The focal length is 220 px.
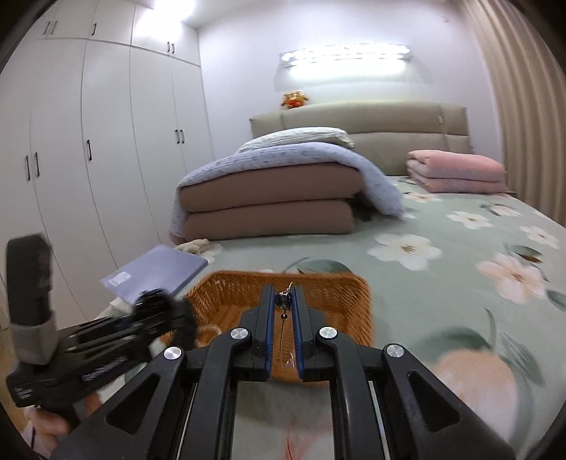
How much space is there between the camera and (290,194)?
25.71 inches

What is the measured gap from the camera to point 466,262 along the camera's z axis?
367mm

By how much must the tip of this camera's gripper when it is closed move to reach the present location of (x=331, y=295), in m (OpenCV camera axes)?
(0.077, 0.060, 0.202)

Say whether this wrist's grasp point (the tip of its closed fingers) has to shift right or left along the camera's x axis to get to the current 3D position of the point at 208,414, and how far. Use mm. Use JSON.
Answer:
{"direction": "left", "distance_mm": 21}

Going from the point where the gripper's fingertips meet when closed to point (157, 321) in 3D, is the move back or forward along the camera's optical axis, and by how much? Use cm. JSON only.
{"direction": "forward", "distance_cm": 2.1}

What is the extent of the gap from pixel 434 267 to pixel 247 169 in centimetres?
58.9

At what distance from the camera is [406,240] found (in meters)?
0.530

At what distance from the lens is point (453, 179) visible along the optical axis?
0.889m

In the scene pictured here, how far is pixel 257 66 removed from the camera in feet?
5.146

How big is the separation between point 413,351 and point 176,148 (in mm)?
1863

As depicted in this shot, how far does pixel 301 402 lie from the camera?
0.199 metres

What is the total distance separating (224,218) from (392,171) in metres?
1.329

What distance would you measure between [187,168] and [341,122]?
1301mm

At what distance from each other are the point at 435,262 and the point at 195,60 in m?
2.505

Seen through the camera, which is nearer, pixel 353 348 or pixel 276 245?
pixel 353 348

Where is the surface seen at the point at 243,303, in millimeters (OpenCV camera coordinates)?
(-71, 125, 382)

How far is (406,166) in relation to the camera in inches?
54.08

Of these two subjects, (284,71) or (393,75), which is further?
(284,71)

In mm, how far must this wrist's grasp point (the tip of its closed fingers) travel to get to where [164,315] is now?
113

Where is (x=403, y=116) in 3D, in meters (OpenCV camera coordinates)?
(0.918, -0.902, 1.288)

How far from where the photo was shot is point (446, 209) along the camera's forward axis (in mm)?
701

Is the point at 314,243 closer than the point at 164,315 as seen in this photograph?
No

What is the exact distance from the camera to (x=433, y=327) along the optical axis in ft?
0.819

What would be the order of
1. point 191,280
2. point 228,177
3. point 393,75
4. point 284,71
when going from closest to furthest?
point 191,280 → point 228,177 → point 393,75 → point 284,71

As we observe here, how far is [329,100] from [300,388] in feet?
6.282

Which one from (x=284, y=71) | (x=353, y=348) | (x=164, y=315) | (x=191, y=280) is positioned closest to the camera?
(x=353, y=348)

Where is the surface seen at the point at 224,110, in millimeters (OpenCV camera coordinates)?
(-560, -1215, 1813)
